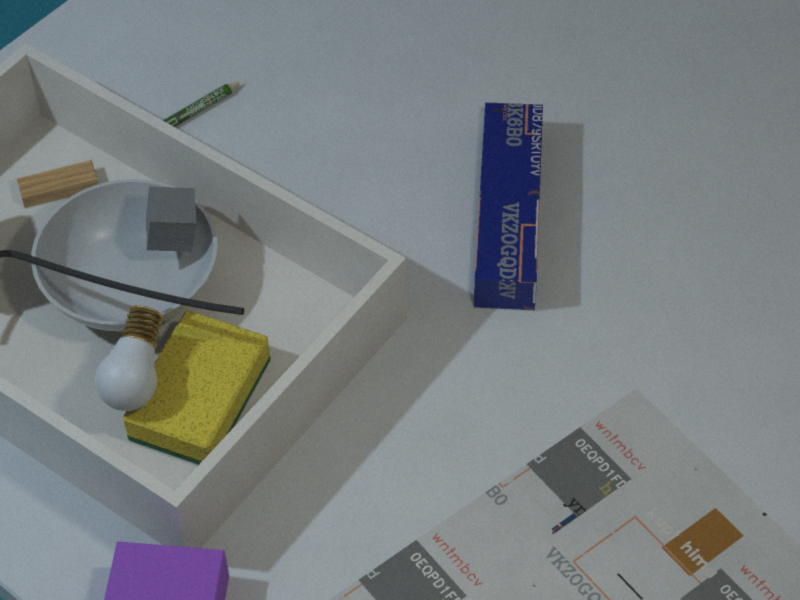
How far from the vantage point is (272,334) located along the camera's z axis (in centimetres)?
143.2

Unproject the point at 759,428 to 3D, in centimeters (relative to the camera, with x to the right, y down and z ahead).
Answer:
(26.3, 9.4, 137.7)

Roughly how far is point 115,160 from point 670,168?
45.2 cm

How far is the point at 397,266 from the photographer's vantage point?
54.25 inches

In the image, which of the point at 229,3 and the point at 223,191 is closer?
the point at 223,191

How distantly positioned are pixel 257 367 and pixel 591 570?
28.7 centimetres

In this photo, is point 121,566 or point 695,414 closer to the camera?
point 121,566

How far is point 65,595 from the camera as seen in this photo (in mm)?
1305

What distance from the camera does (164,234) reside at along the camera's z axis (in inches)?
56.07

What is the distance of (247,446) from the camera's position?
1308 mm

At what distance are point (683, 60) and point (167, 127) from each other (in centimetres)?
44.8

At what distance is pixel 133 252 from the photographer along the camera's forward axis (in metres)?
1.477

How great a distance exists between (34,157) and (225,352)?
279 mm

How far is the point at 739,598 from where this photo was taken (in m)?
1.294

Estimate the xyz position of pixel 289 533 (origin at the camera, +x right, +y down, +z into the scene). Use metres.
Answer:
(-0.078, 0.165, 1.331)

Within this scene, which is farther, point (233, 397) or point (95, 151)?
point (95, 151)

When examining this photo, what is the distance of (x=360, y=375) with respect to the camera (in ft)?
4.631
